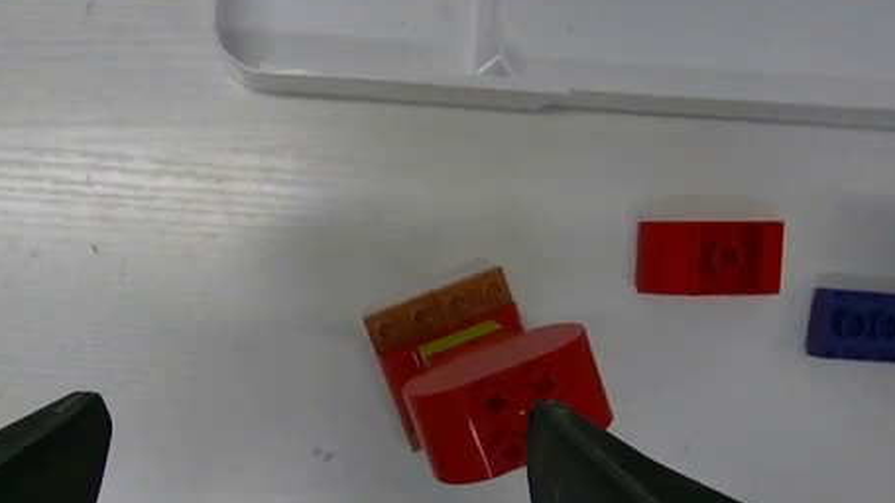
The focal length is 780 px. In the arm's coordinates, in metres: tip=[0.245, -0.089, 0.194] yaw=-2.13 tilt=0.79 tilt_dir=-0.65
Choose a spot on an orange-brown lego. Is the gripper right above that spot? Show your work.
Orange-brown lego: pixel (449, 309)
Spot straight below the gripper: (286, 324)
Error right in the image ≈ 0.068 m
Error up in the image ≈ 0.007 m
Image right, in the arm's axes = (cos(yaw), sin(yaw)) = (cos(-2.13), sin(-2.13)) = (-0.531, -0.848)
Image up, in the arm's axes = (-sin(yaw), cos(yaw)) = (0.848, -0.531)
Move = error right * image right + error up * image up = 0.068 * (-0.531, -0.848) + 0.007 * (0.848, -0.531) = (-0.030, -0.061) m
Goal = tip + move = (0.245, -0.089) + (-0.030, -0.061) = (0.215, -0.150) m
Length of the move = sqrt((-0.030)^2 + (-0.061)^2) = 0.068 m
Lined up (within 0.02 m)? 0.068 >= 0.02, so no
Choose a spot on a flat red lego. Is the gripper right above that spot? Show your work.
Flat red lego: pixel (713, 256)
Spot straight below the gripper: (286, 324)
Error right in the image ≈ 0.178 m
Error up in the image ≈ 0.030 m
Image right, in the arm's axes = (cos(yaw), sin(yaw)) = (cos(-2.13), sin(-2.13)) = (-0.531, -0.848)
Image up, in the arm's axes = (-sin(yaw), cos(yaw)) = (0.848, -0.531)
Move = error right * image right + error up * image up = 0.178 * (-0.531, -0.848) + 0.030 * (0.848, -0.531) = (-0.069, -0.167) m
Goal = tip + move = (0.245, -0.089) + (-0.069, -0.167) = (0.176, -0.256) m
Length of the move = sqrt((-0.069)^2 + (-0.167)^2) = 0.181 m
Lined up (within 0.02 m)? 0.181 >= 0.02, so no
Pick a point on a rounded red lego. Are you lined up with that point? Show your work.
Rounded red lego: pixel (506, 405)
Spot straight below the gripper: (286, 324)
Error right in the image ≈ 0.065 m
Error up in the image ≈ -0.015 m
Image right, in the arm's axes = (cos(yaw), sin(yaw)) = (cos(-2.13), sin(-2.13)) = (-0.531, -0.848)
Image up, in the arm's axes = (-sin(yaw), cos(yaw)) = (0.848, -0.531)
Move = error right * image right + error up * image up = 0.065 * (-0.531, -0.848) + (-0.015) * (0.848, -0.531) = (-0.047, -0.047) m
Goal = tip + move = (0.245, -0.089) + (-0.047, -0.047) = (0.198, -0.136) m
Length of the move = sqrt((-0.047)^2 + (-0.047)^2) = 0.066 m
Lined up (within 0.02 m)? 0.066 >= 0.02, so no
